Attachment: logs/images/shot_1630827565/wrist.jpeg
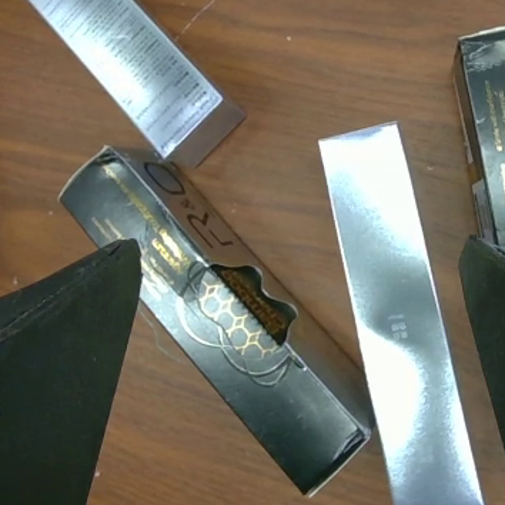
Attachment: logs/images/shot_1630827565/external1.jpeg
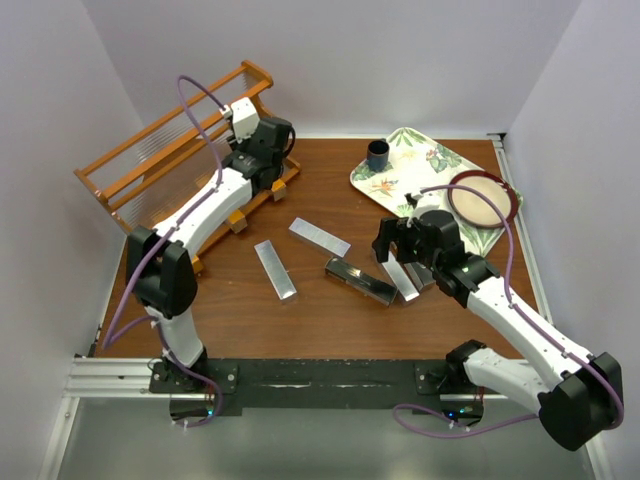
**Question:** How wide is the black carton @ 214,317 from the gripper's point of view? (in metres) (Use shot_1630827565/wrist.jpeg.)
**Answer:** 0.057

